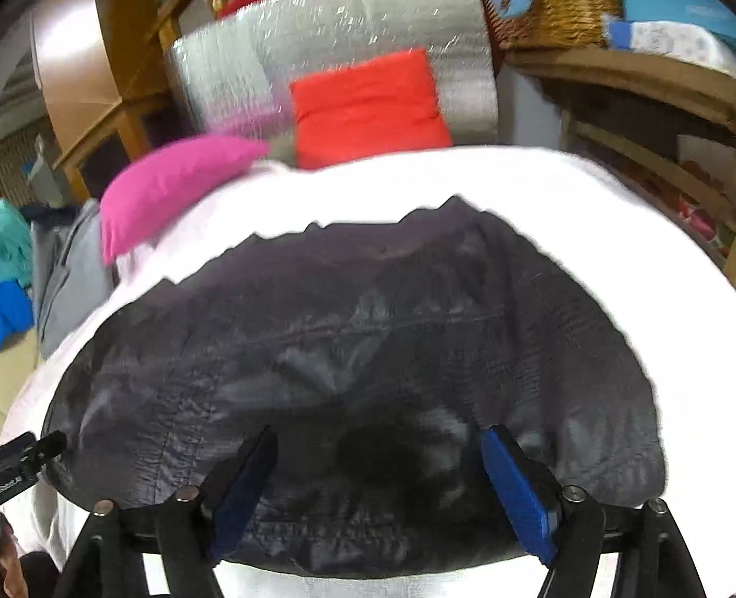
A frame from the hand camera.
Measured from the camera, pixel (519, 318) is 164 millimetres away.
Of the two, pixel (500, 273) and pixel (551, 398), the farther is pixel (500, 273).
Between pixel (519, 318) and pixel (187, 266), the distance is 563 millimetres.
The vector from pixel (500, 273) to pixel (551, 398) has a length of 97 millimetres.
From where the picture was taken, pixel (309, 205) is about 533 millimetres away.
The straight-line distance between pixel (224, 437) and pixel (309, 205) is 453 millimetres.
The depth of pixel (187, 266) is 533 millimetres.
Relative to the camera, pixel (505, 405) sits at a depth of 131 millimetres.
